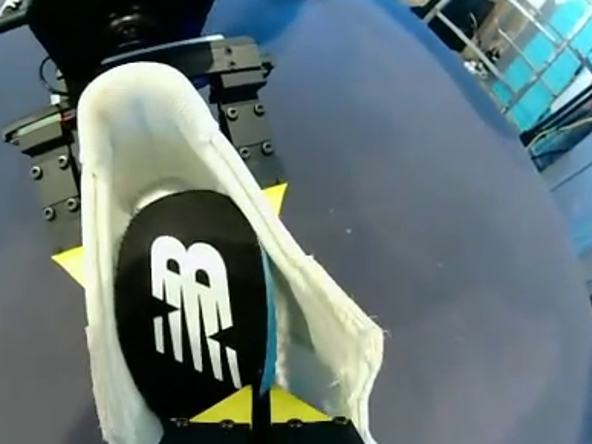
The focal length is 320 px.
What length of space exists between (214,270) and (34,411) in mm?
160

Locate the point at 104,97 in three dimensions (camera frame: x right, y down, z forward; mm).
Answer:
(-59, -42, 86)

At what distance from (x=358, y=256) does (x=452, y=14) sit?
2.033 m

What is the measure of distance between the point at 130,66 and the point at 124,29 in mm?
32

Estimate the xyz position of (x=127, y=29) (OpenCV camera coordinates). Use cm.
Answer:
(-6.3, -7.9, 10.0)

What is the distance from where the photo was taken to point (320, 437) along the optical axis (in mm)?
74

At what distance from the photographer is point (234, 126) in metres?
0.148

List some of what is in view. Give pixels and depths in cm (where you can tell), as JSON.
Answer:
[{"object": "shoe", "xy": [320, 334]}, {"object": "black insole", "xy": [195, 294], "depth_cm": 10.4}]

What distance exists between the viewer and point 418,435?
0.569 feet

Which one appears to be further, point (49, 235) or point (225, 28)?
point (225, 28)

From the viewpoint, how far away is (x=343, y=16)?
350mm

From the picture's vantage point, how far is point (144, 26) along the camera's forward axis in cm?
10.4

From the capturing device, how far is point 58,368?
0.139 meters

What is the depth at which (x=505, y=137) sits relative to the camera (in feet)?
1.096

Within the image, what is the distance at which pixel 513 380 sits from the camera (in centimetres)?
20.8

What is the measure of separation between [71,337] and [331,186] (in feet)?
0.657

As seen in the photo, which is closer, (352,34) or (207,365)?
(207,365)

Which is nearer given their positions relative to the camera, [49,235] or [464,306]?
[49,235]
